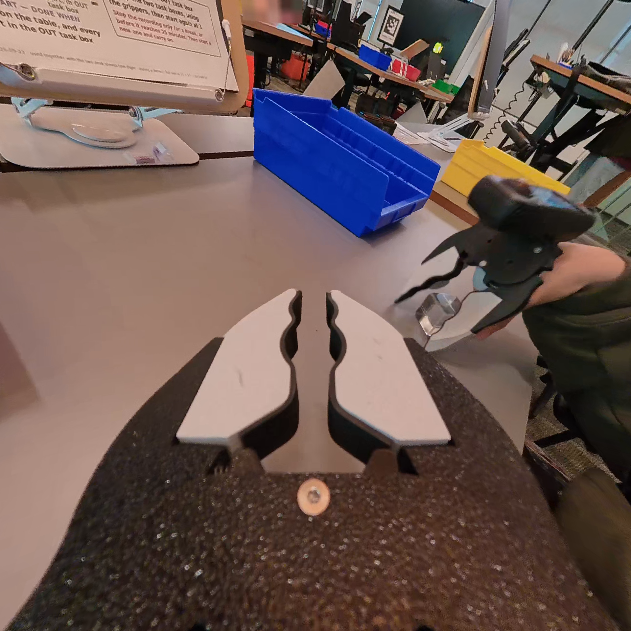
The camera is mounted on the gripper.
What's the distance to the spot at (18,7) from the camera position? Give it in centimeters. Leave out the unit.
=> 21
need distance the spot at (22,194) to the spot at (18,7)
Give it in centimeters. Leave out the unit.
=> 15
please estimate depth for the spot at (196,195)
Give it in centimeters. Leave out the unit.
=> 37
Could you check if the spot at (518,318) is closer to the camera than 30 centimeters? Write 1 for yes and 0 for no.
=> 0
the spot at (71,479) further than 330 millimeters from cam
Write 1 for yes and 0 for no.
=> 0
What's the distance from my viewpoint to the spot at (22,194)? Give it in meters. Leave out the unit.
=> 0.27
